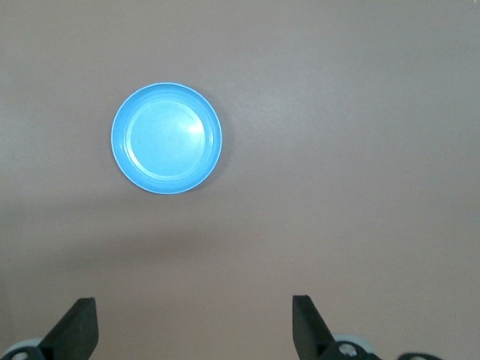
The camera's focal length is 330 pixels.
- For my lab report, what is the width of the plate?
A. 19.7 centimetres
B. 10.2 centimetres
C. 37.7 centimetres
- A. 19.7 centimetres
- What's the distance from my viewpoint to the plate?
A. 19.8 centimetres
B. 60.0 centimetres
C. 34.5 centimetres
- B. 60.0 centimetres
